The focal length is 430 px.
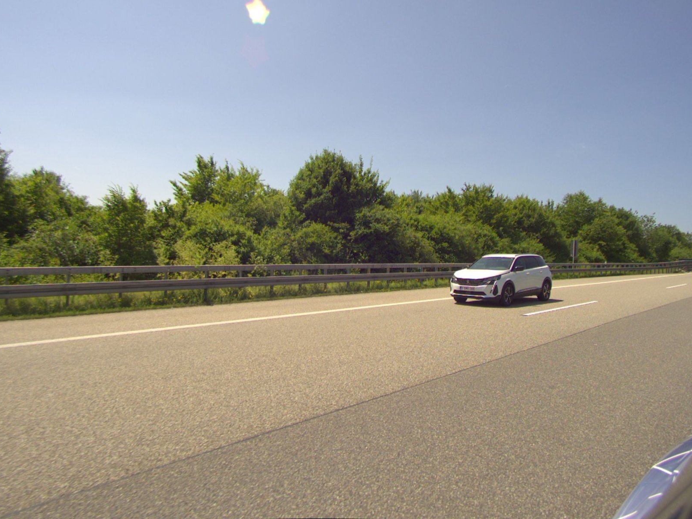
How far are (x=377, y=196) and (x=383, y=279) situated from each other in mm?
10989

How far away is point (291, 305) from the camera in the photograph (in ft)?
42.7

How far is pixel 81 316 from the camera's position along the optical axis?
10.4 metres

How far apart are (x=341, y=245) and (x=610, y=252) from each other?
4189 centimetres

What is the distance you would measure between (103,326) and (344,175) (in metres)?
18.4

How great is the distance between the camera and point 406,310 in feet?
39.8

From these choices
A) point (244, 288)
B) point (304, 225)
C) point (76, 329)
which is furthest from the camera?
point (304, 225)

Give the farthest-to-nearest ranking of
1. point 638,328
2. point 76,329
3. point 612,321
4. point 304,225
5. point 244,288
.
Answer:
point 304,225 > point 244,288 > point 612,321 > point 638,328 > point 76,329

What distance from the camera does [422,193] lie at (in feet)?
219

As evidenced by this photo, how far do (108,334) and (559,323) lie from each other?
380 inches

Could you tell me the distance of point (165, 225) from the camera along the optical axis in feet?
60.0

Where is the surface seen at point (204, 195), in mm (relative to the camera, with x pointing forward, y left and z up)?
(26072, 8773, 3833)

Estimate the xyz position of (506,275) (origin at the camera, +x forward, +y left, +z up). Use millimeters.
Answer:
(13521, -4905, -467)

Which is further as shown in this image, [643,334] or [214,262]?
[214,262]

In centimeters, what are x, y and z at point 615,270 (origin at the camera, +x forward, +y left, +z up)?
(4350, -2622, -97)

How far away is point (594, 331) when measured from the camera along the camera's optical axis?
9.00 m

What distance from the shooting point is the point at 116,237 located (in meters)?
16.5

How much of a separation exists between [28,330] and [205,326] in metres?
3.53

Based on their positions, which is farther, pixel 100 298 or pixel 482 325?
pixel 100 298

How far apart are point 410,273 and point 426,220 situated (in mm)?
9766

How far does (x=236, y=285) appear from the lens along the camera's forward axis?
14.3 m

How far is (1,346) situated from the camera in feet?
22.6

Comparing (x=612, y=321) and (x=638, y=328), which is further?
(x=612, y=321)
